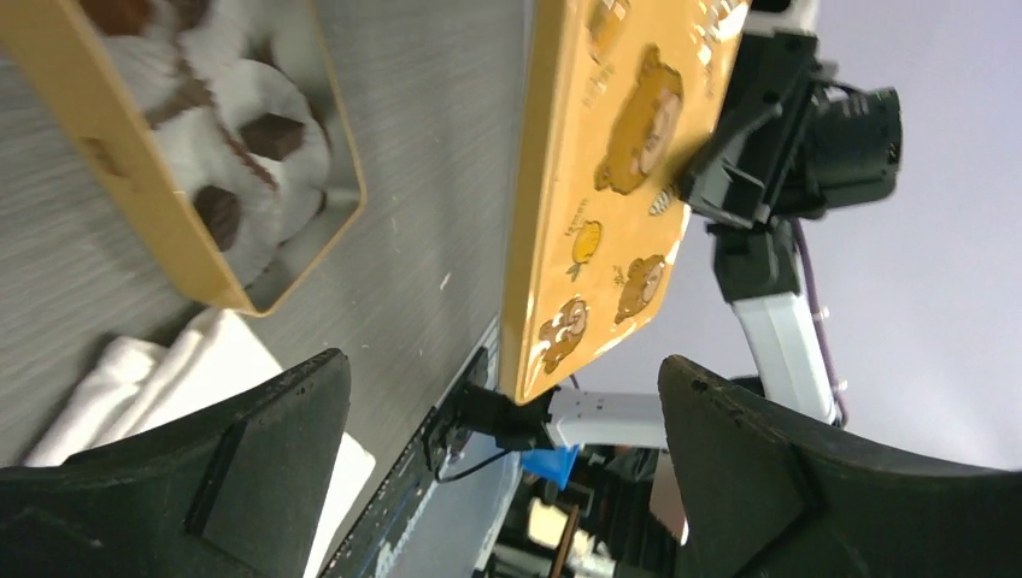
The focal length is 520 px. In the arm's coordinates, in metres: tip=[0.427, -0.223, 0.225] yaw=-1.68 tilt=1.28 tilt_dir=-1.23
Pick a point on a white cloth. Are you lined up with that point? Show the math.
White cloth: pixel (151, 384)
Going straight down, the gripper lands at: (21, 268)
Error right in the picture ≈ 0.025 m
Error up in the picture ≈ -0.071 m
Picture right, in the arm's axes = (cos(yaw), sin(yaw)) = (cos(-1.68), sin(-1.68)) = (-0.109, -0.994)
Picture up, in the arm's axes = (-sin(yaw), cos(yaw)) = (0.994, -0.109)
Move = error right · picture right + error up · picture up = 0.025 · (-0.109, -0.994) + (-0.071) · (0.994, -0.109) = (-0.073, -0.017) m
Target = tip + move = (0.427, -0.223) + (-0.073, -0.017) = (0.354, -0.240) m
Distance to move = √((-0.073)² + (-0.017)²) = 0.075 m
Lined up (within 0.02 m)? 0.075 ≥ 0.02, so no
